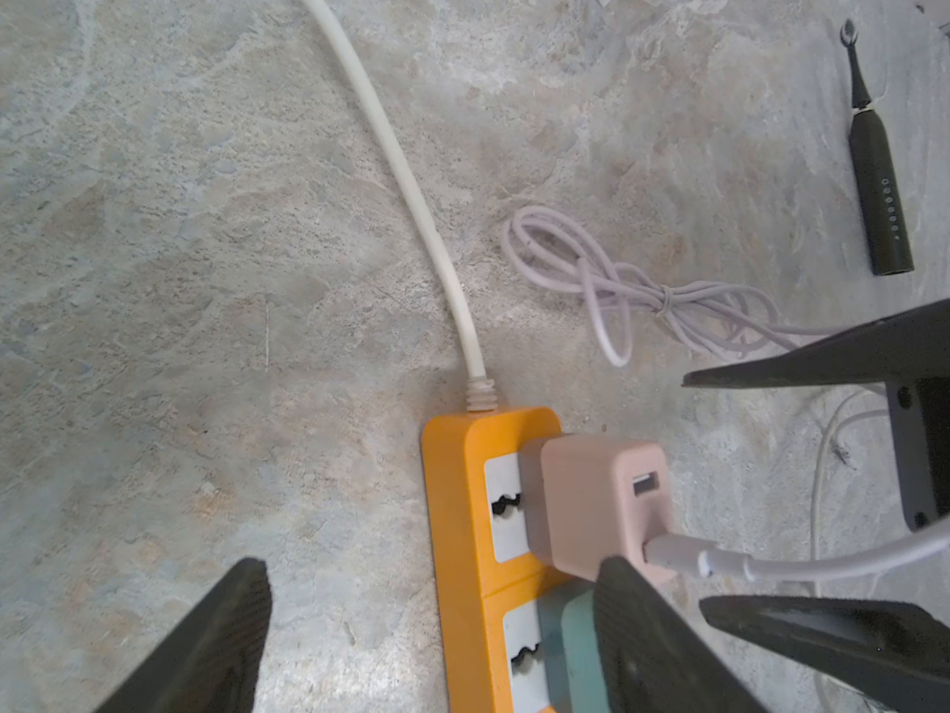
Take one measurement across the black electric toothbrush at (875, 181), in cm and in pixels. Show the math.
True span ≈ 21.7 cm
Endpoints: (843, 24), (894, 274)
Span in the image = √((894 − 843)² + (274 − 24)²) = 255 px
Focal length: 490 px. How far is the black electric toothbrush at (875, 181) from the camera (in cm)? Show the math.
Depth = focal length × true span / span in the image = 490 × 21.7 / 255 = 41.7 cm
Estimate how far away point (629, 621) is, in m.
0.075
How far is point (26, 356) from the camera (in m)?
0.143
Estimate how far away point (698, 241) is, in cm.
30.4
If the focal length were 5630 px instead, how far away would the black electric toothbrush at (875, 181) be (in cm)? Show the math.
Depth = focal length × true span / span in the image = 5630 × 21.7 / 255 = 479.1 cm
